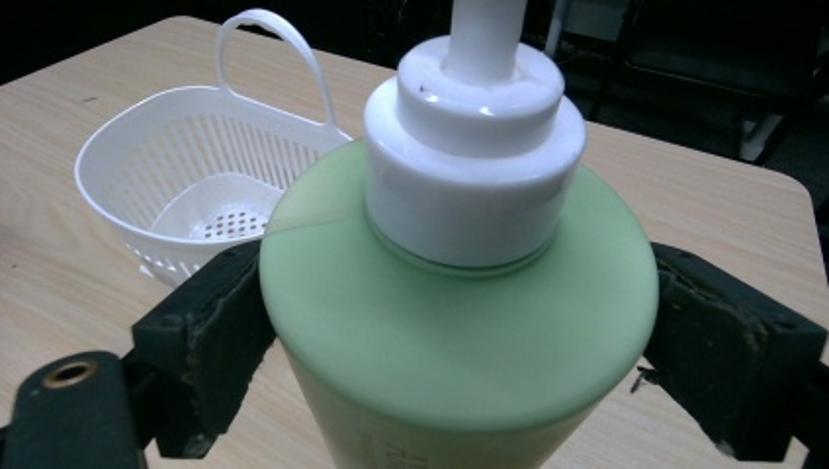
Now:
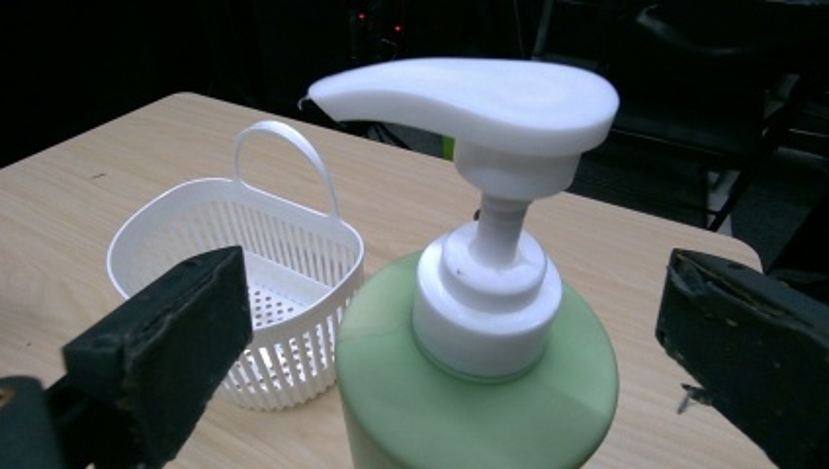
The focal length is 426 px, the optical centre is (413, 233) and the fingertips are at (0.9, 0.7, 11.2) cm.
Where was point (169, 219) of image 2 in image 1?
[148, 132]
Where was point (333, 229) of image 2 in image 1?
[329, 140]
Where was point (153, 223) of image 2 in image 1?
[130, 135]
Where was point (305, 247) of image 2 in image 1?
[299, 163]
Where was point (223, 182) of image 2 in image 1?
[209, 91]
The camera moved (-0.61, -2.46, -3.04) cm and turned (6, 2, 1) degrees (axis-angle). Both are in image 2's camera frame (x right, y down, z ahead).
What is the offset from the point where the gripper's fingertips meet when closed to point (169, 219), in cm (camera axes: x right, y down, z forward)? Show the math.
Same point in image 1: (148, 132)
Lens distortion: small
Corrected for the turn = (148, 132) rotated by (-6, -2, -1) degrees = (131, 181)
Shift in x = 131 − 169 = -38 px
Pixels from centre = 131 − 413 = -282 px
Depth = (focal length × move right − pixels from centre × move ahead) / shift = (426 × (-0.61) − (-282) × (-3.04)) / (-38) = (-259.86 − 857.28) / (-38) = -1117.14 / (-38) = 29.4 cm
Right of the camera ≈ -17.0 cm
Down from the camera ≈ -1.0 cm
Offset = (right, down, depth) − fingertips = (-17.0, -1.0, 29.4) − (0.9, 0.7, 11.2) = (-17.9, -1.7, 18.2) cm
If I closed now, would that point be between the fingertips? no
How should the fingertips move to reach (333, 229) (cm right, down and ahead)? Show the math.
Same point in image 1: (329, 140)
Lens distortion: small
Corrected for the turn = (329, 140) rotated by (-6, -2, -1) degrees = (314, 187)
Shift in y = 187 − 229 = -42 px
Pixels from centre = 187 − 233 = -46 px
Depth = (focal length × move down − pixels from centre × move ahead) / shift = (426 × (-2.46) − (-46) × (-3.04)) / (-42) = (-1047.96 − 139.84) / (-42) = -1187.8 / (-42) = 28.3 cm
Right of the camera = (x − centre x) × depth / focal length = (333 − 413) × 28.3 / 426 = -5.3 cm
Down from the camera = (y − centre y) × depth / focal length = (229 − 233) × 28.3 / 426 = -0.3 cm
Offset = (right, down, depth) − fingertips = (-5.3, -0.3, 28.3) − (0.9, 0.7, 11.2) = (-6.2, -1.0, 17.1) cm
If I closed now, would that point be between the fingertips? no
